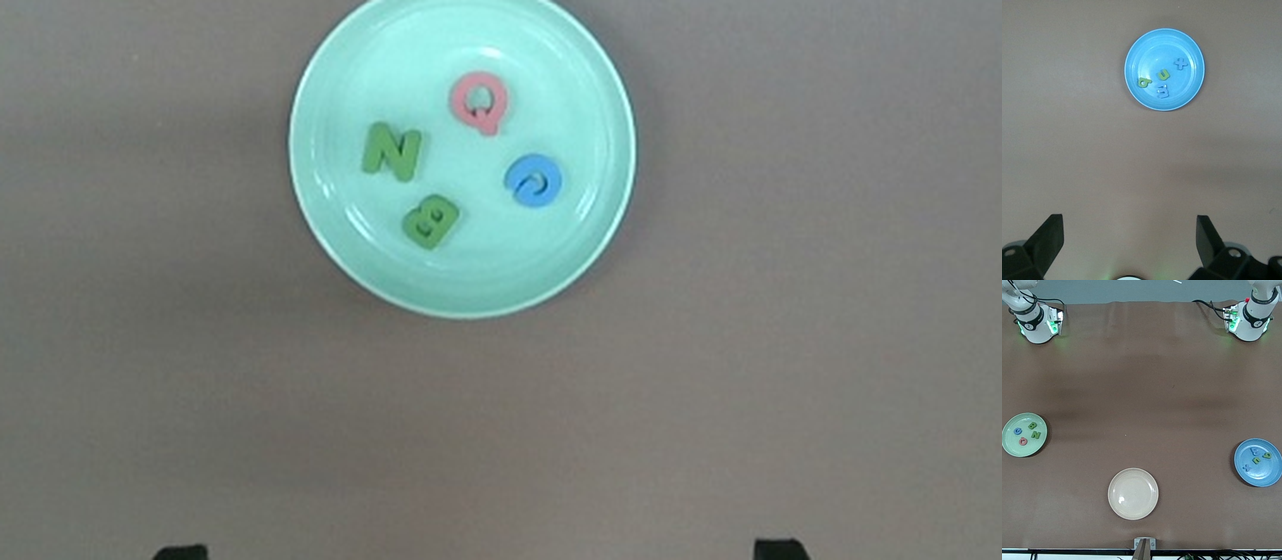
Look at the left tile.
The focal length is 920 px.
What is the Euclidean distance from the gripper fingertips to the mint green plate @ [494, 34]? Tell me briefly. About 40.7cm straight-line.
